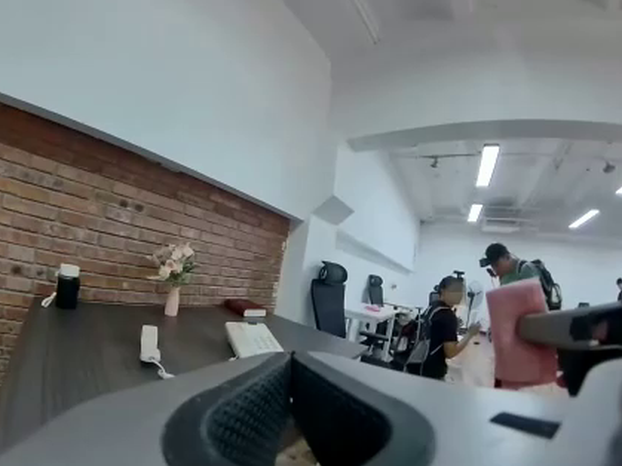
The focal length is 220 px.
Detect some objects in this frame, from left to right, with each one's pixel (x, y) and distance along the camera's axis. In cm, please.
white power strip: [149, 352]; 48.2 cm
flower vase: [172, 302]; 90.3 cm
white keyboard: [244, 339]; 69.9 cm
black office chair: [327, 291]; 161.6 cm
black office chair: [374, 287]; 314.2 cm

